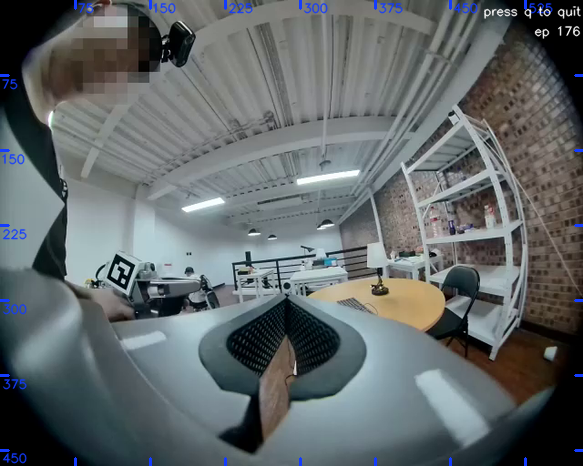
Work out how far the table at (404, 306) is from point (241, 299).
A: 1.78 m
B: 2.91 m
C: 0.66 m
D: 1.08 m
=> B
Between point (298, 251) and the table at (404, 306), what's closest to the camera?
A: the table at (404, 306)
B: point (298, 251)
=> A
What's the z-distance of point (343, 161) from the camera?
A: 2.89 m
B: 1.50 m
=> A
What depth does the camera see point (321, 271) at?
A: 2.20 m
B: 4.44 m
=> A
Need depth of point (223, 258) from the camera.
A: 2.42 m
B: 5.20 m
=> B
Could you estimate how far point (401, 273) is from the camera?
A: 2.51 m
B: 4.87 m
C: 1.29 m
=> A
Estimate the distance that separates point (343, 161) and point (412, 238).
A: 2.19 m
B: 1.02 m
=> A
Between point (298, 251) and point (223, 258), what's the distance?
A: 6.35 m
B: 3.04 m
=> B
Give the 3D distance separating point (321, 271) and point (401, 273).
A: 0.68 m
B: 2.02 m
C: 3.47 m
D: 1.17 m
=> B
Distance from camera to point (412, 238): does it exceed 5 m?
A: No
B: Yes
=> A
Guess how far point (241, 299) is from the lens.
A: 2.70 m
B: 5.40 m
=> A
